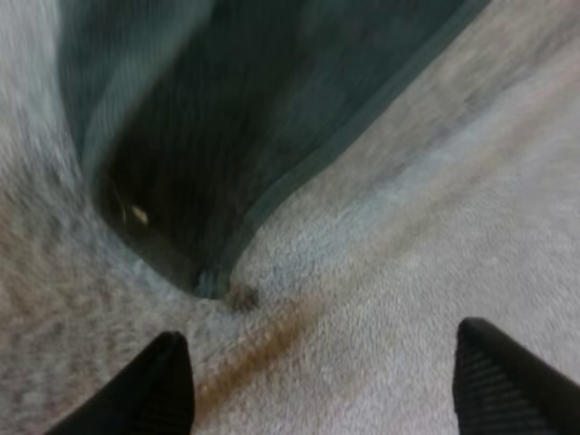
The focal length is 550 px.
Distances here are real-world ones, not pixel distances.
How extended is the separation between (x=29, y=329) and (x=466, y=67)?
179mm

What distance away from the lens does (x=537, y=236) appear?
0.729ft

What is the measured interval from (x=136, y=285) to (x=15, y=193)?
0.044m

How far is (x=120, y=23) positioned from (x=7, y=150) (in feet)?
0.172

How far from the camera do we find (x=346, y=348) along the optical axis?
0.636 feet

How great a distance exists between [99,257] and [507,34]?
177 millimetres

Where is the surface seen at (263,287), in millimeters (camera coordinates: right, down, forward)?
(-13, 20, 186)

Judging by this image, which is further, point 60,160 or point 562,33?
point 562,33

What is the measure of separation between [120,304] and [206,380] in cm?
3.6

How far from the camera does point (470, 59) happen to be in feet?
0.711

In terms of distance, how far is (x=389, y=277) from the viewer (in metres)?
0.201

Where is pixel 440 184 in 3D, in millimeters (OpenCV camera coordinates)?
(53, -16, 210)

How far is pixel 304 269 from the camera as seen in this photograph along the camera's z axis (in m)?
0.190

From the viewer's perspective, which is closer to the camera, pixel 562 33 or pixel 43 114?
pixel 43 114

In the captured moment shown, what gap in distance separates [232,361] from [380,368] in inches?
2.11

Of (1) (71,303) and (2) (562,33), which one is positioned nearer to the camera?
(1) (71,303)

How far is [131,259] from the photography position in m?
0.173

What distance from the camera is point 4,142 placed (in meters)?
0.164

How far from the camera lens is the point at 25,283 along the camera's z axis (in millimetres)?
163

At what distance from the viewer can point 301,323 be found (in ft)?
0.620

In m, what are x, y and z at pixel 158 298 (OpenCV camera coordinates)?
(-0.045, 0.022, 0.175)
